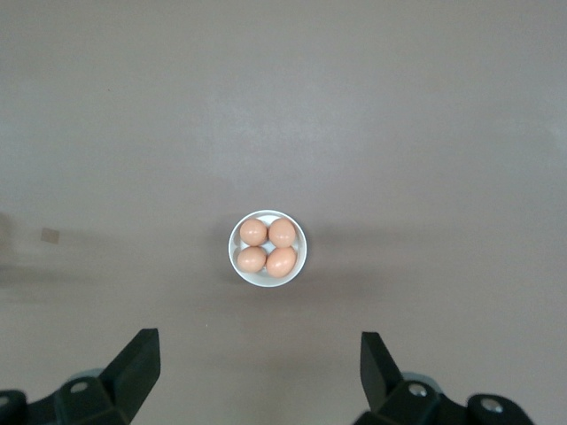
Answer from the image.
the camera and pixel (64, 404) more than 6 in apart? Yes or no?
no
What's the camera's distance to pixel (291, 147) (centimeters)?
55.1 cm
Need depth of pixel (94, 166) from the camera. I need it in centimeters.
55.8 cm
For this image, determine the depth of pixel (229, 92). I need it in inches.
21.3 in
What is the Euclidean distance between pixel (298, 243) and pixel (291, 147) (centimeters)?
15.3 cm
